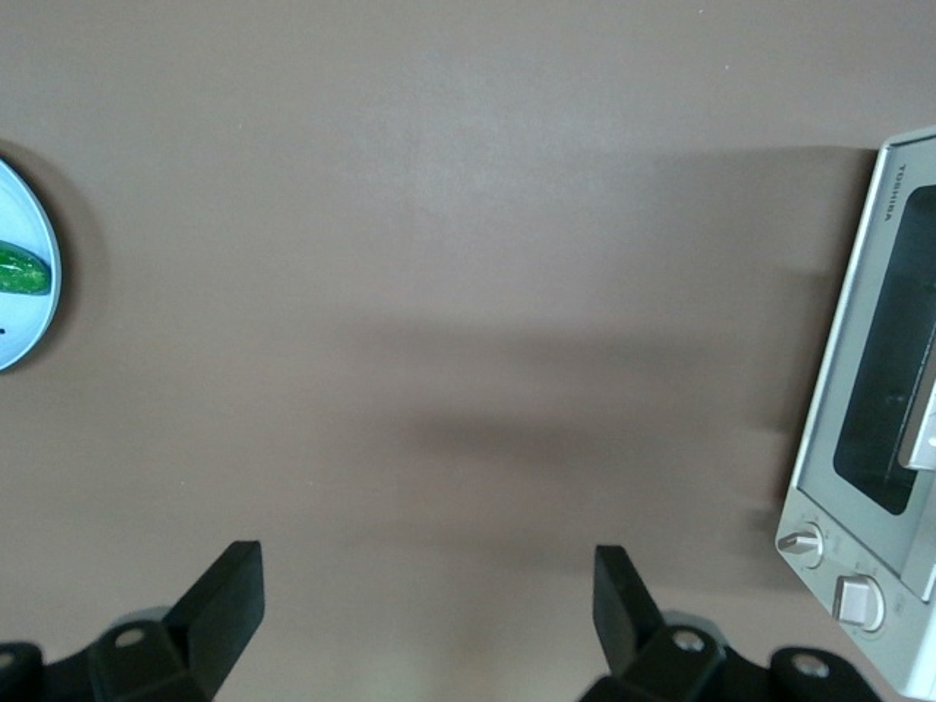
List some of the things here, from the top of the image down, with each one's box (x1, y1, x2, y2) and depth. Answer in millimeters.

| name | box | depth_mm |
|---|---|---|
| white toaster oven | [777, 127, 936, 701] | 418 |
| light blue plate | [0, 161, 61, 370] | 531 |
| green cucumber | [0, 241, 51, 295] | 500 |

